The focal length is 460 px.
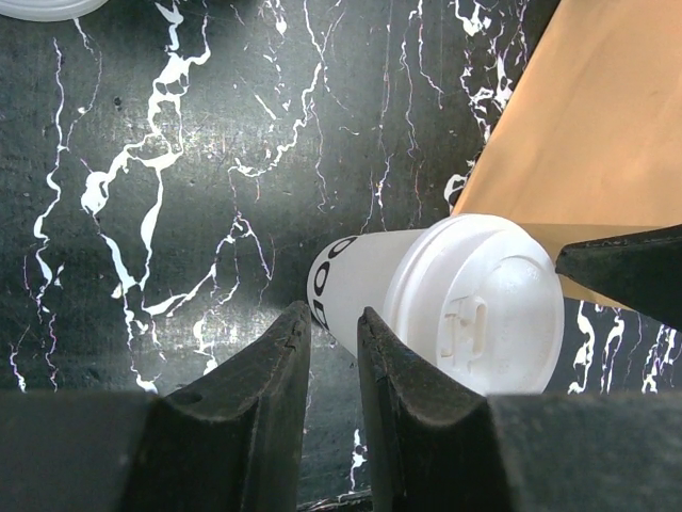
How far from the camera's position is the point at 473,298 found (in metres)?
0.166

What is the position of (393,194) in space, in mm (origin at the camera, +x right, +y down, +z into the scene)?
(34, -39, 293)

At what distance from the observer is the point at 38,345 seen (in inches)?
8.51

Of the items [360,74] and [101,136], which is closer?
[101,136]

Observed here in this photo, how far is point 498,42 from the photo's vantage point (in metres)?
0.318

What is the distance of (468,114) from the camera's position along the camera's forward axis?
12.30 inches

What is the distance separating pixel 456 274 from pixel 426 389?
8.5cm

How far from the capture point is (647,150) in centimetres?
21.1

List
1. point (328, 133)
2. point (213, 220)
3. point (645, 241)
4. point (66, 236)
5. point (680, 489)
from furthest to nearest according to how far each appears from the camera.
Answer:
point (328, 133)
point (213, 220)
point (66, 236)
point (645, 241)
point (680, 489)

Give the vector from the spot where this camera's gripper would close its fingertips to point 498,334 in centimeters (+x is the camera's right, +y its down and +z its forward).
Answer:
(6.2, 1.0, 2.4)

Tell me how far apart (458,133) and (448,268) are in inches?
6.97

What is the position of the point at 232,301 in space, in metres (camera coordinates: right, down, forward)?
(-0.060, 0.025, 0.255)

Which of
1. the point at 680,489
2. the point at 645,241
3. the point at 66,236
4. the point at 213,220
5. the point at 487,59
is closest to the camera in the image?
the point at 680,489

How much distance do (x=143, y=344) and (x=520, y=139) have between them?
0.256m

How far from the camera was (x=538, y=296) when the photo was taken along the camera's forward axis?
181mm

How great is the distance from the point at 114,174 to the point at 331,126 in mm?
121

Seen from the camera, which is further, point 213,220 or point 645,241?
point 213,220

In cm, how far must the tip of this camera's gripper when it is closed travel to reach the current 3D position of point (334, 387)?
15.3

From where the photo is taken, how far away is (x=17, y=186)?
20.6 centimetres

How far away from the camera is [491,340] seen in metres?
0.172

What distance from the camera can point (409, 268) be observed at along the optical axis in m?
0.165

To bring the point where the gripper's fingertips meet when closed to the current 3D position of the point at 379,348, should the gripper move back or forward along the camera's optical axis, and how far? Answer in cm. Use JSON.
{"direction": "back", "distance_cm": 4.4}

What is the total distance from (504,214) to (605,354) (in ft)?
0.732

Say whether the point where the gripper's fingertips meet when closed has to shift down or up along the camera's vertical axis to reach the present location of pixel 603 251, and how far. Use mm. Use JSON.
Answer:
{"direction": "up", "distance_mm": 21}

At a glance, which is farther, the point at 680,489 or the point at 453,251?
the point at 453,251

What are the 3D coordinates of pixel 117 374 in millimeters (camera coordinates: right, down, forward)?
(-114, 61, 233)
